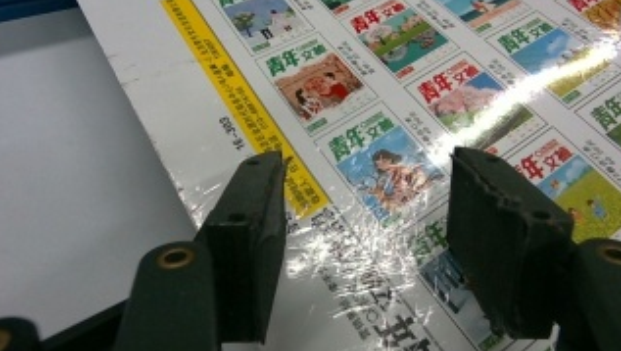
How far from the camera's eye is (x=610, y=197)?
0.343ft

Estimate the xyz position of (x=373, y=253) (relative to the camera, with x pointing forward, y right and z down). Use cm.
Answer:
(9.6, 1.4, 1.8)

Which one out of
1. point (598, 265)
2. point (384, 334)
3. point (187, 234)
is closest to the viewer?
point (598, 265)

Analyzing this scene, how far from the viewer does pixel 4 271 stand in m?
0.120

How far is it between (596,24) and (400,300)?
13.2 centimetres

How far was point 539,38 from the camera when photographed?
5.61 inches

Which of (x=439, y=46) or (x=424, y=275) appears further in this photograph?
(x=439, y=46)

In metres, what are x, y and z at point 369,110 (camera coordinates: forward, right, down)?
(0.122, 0.017, -0.019)

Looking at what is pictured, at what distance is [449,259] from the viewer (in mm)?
95

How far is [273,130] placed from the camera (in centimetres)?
11.6

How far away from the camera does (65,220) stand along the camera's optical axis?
0.131m

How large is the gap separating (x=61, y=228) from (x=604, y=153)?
6.18 inches

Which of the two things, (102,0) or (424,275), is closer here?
(424,275)

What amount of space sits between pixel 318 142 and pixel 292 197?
1.9cm

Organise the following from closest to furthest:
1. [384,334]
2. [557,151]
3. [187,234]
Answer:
[384,334]
[557,151]
[187,234]

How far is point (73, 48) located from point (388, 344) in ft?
0.534

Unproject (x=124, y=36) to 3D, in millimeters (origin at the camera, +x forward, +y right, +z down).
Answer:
(132, -57, -43)

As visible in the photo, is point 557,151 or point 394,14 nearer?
point 557,151

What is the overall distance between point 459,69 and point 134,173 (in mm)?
112

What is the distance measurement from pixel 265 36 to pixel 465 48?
0.220 feet

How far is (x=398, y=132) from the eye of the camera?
4.61 inches

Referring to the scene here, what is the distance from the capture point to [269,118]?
0.389 feet

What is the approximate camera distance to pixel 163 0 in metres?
0.145
